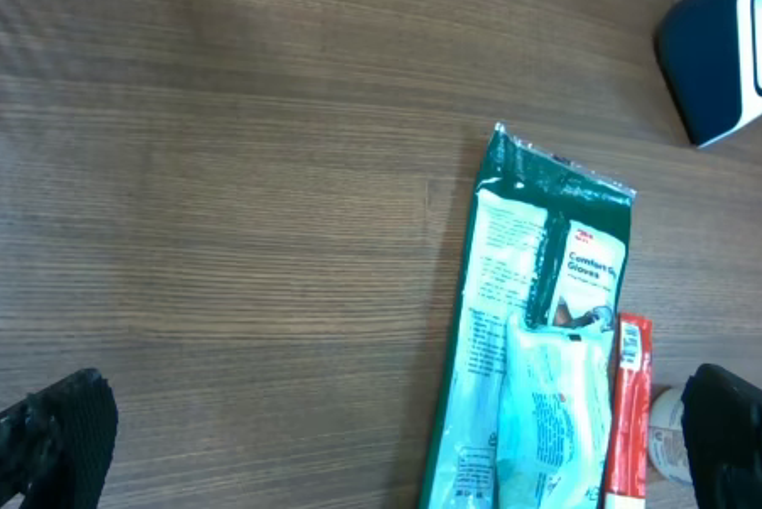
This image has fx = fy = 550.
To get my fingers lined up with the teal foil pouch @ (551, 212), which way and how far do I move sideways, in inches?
4.0 inches right
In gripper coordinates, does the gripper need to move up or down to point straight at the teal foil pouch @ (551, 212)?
down
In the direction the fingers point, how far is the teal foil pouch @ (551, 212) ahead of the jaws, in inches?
10.3 inches
